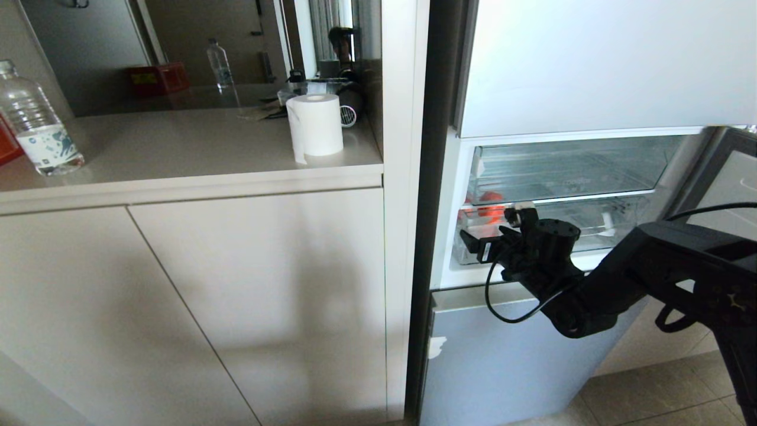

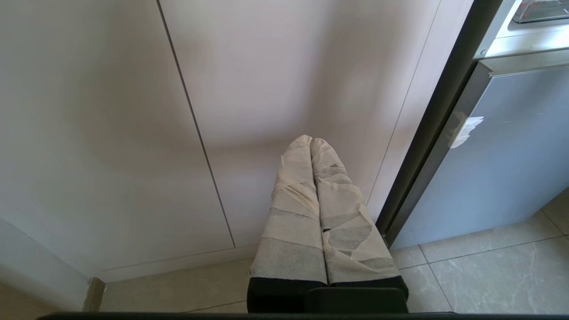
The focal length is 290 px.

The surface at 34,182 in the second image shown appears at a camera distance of 600 millimetres.
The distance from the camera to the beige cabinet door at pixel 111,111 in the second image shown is 514 millimetres.
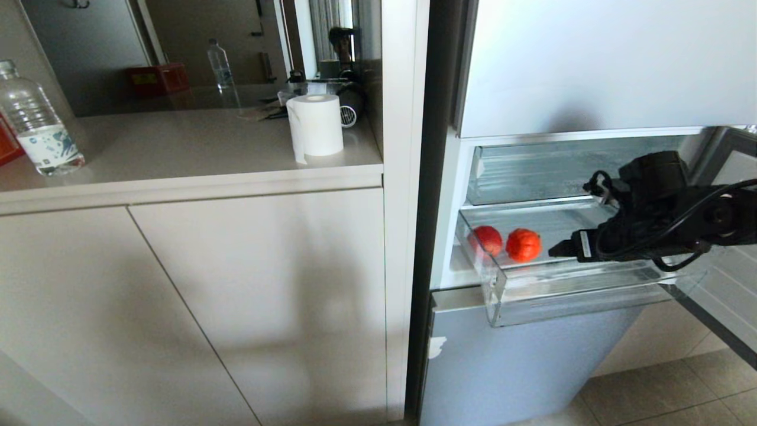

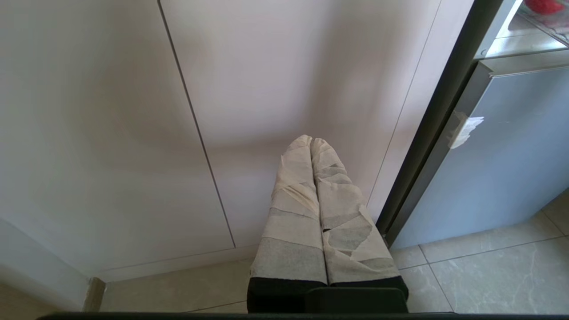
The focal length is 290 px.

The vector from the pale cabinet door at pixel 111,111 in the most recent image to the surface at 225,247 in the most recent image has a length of 642 millimetres.
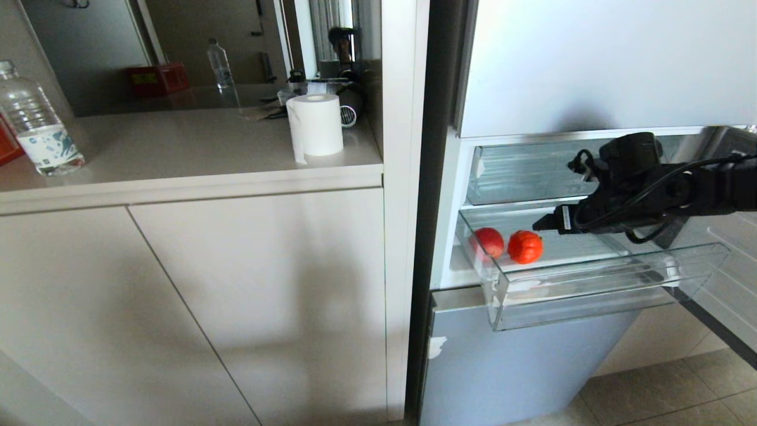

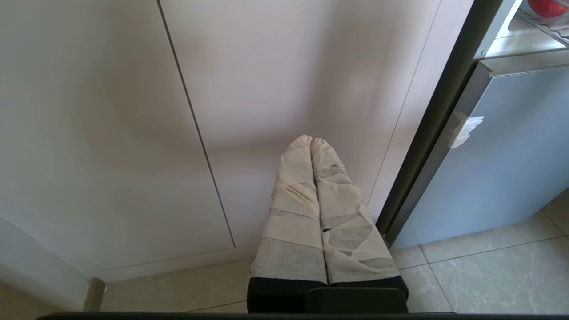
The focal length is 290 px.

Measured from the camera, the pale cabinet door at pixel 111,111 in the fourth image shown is 514 millimetres away.
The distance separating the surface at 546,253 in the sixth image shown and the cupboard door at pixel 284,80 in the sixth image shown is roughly 1315 millimetres.
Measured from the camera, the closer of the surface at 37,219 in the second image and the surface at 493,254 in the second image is the surface at 37,219 in the second image.
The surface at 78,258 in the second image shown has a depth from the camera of 871 millimetres.
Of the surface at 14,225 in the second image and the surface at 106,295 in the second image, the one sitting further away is the surface at 106,295 in the second image.
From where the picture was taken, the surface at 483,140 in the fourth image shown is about 688 millimetres away.
